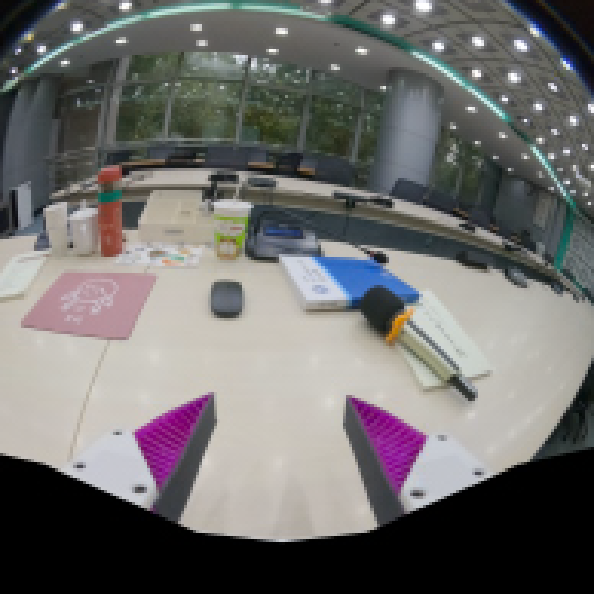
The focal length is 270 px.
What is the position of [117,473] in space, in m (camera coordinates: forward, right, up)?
(0.063, -0.063, -0.064)

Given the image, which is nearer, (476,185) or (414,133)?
(414,133)

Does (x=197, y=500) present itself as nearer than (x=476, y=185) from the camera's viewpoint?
Yes

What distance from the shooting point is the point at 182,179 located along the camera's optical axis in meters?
1.62

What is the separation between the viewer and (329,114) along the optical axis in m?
4.60

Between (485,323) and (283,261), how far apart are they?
58.4cm

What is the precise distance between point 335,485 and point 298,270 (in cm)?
44.5

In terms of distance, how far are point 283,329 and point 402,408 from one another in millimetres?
230

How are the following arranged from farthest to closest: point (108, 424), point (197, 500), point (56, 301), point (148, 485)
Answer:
point (56, 301), point (108, 424), point (197, 500), point (148, 485)

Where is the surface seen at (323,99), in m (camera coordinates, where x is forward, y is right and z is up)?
(4.369, 0.598, 4.047)

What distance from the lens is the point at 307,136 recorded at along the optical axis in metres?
4.78

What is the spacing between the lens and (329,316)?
0.50 meters

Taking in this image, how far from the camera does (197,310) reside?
443 mm

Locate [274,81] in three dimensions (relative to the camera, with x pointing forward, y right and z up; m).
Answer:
(3.936, -0.374, 4.229)

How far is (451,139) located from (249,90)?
540.6 centimetres

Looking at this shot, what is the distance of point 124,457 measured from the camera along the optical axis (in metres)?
0.07

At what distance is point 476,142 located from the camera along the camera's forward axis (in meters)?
5.16

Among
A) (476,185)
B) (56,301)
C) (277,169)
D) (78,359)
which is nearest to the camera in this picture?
(78,359)

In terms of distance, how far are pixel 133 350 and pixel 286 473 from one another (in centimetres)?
26.7

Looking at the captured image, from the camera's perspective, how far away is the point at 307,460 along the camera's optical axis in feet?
0.82

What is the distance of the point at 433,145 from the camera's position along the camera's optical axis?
337.0 centimetres

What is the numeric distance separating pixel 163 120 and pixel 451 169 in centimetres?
724.2
